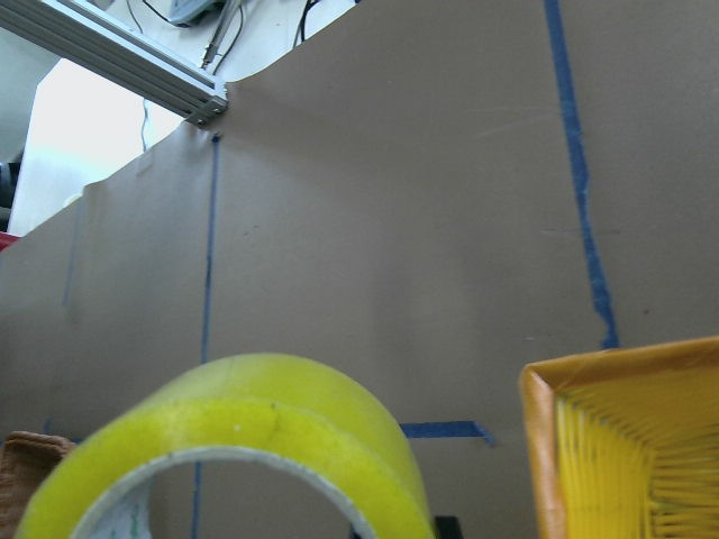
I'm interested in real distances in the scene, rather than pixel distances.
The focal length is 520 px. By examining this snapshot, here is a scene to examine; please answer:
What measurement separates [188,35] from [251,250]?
75.5 cm

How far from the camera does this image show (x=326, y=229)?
46.7 centimetres

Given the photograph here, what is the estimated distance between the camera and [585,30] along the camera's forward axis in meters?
0.34

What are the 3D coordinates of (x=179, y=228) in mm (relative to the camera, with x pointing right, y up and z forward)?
(-225, 49, 644)

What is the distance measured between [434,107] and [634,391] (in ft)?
0.88

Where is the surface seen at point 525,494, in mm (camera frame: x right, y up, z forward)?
(95, -132, 301)

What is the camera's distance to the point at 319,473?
0.11m

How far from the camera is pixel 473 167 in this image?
378mm

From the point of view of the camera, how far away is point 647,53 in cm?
31.4

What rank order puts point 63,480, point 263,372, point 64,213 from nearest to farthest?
1. point 63,480
2. point 263,372
3. point 64,213

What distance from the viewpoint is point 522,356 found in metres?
0.32

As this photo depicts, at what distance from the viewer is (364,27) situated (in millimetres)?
497

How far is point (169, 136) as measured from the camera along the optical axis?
0.72 m

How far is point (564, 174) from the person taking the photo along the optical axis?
332mm

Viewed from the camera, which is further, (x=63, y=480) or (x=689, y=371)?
(x=689, y=371)

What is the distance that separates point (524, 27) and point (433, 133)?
0.10 meters

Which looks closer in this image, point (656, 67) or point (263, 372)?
point (263, 372)

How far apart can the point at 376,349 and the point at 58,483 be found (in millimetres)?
300

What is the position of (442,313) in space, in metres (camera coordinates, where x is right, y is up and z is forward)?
(0.057, -0.033, 0.368)

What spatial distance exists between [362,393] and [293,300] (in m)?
0.33

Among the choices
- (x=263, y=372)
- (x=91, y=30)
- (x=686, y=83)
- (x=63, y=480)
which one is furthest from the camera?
(x=91, y=30)

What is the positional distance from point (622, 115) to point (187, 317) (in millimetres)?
470

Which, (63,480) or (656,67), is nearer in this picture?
(63,480)
